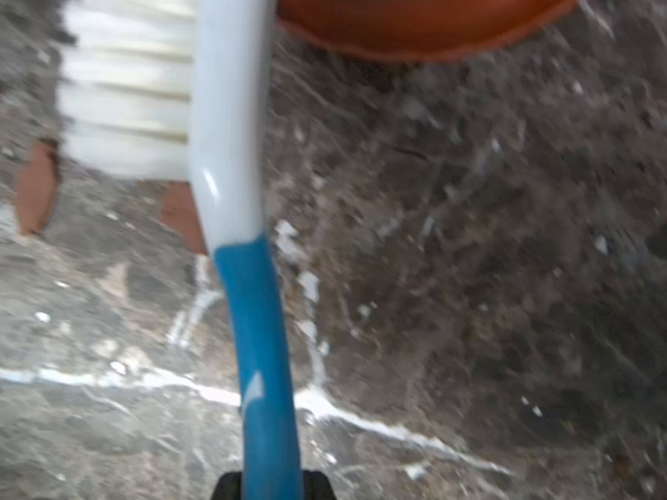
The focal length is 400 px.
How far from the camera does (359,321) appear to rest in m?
0.188

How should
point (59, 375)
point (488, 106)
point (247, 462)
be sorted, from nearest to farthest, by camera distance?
point (247, 462) < point (59, 375) < point (488, 106)

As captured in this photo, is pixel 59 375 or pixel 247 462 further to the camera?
pixel 59 375

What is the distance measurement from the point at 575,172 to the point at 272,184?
138 millimetres

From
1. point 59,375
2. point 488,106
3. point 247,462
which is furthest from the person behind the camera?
point 488,106

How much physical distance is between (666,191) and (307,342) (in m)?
0.178

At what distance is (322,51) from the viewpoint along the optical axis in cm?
17.9

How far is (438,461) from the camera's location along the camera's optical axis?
0.199 m

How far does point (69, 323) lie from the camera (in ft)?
0.529

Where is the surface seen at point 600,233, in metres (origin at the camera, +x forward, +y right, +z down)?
(0.210, 0.120, -0.007)

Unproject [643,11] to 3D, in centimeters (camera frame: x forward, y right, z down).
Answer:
(20.8, 13.6, -10.0)

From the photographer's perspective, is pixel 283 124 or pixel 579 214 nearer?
pixel 283 124

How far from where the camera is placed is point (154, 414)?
17.1 centimetres

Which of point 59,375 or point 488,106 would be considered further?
point 488,106

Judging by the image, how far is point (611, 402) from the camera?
215 mm

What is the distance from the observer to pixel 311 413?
0.608 feet

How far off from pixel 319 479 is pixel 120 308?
0.423ft

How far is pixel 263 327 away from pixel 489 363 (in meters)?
0.160

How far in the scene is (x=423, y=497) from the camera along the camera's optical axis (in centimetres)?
19.8

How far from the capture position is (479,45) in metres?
0.182

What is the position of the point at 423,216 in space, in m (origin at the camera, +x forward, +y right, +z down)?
(0.192, 0.039, -0.014)

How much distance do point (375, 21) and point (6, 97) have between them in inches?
6.35

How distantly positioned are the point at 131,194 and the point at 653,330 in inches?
9.79
